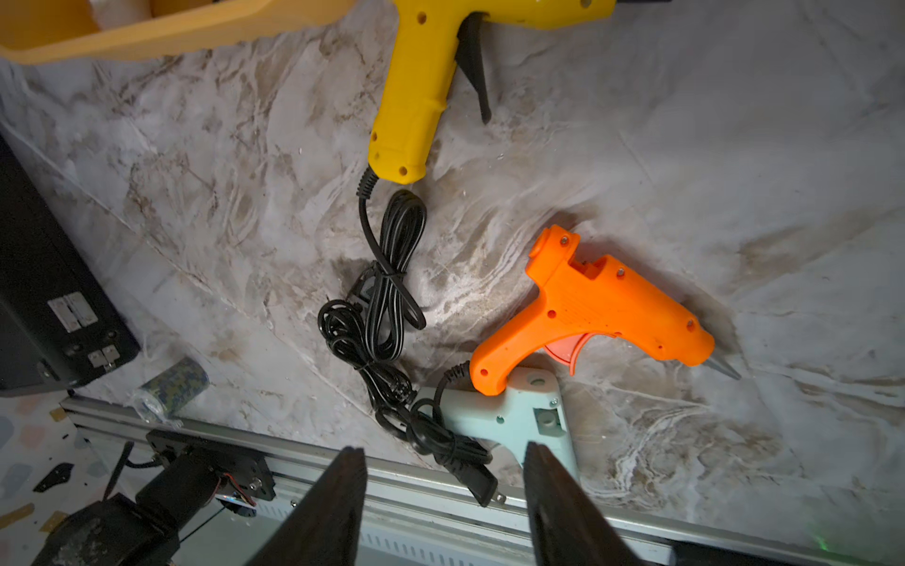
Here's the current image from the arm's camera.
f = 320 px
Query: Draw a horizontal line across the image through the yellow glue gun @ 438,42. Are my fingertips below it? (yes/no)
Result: Yes.
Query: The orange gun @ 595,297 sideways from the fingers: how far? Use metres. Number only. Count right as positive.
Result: +0.078
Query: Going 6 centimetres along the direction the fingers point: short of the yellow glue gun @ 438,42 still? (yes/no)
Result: Yes.
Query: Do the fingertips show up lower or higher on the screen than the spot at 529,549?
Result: Higher.
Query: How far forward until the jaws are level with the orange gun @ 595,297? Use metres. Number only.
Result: 0.084
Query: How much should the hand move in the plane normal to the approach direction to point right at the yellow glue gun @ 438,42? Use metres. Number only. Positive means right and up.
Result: (-0.005, +0.114)
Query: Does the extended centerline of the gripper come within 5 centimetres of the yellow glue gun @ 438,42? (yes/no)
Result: No.
